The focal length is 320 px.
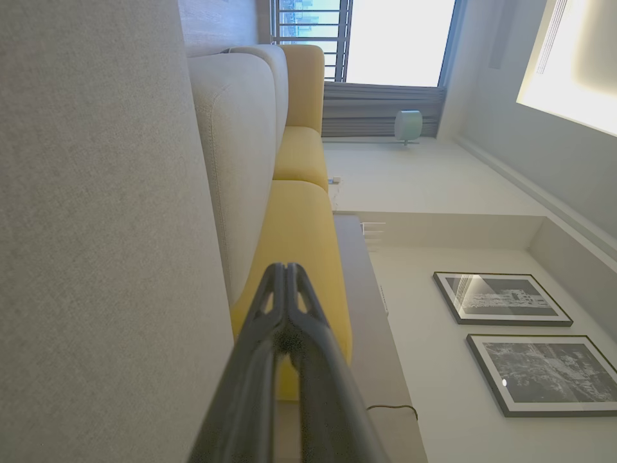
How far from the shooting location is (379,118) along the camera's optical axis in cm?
379.1

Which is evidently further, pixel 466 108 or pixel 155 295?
pixel 466 108

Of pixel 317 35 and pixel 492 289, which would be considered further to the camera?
pixel 317 35

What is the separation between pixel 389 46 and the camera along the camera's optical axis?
11.950ft

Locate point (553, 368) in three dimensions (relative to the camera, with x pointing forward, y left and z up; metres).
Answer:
(1.488, -1.147, -0.643)

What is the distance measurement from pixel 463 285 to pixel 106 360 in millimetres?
2086

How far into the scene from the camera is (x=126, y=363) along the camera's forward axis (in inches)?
8.31

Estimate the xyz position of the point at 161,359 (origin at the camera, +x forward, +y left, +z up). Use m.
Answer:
(0.262, 0.130, -0.114)

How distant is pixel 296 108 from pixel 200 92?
2375 millimetres

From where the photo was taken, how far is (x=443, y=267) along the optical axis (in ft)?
7.10

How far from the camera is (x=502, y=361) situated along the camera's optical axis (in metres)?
1.50

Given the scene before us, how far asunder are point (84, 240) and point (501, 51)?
407.5 cm

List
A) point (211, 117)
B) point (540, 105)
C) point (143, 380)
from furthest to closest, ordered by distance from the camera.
1. point (540, 105)
2. point (211, 117)
3. point (143, 380)

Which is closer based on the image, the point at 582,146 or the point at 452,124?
the point at 582,146

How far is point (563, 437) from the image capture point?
1216 millimetres

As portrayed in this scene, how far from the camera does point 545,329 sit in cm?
171.1

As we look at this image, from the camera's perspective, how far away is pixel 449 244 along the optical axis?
2347mm

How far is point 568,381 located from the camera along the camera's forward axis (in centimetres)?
143.7

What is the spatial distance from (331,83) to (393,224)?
2132 mm

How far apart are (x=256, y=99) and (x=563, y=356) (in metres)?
1.83

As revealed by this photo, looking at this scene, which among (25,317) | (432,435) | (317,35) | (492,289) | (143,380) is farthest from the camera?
(317,35)

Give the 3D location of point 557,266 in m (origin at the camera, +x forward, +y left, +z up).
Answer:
(2.143, -1.640, -0.232)

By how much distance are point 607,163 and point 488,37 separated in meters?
2.09
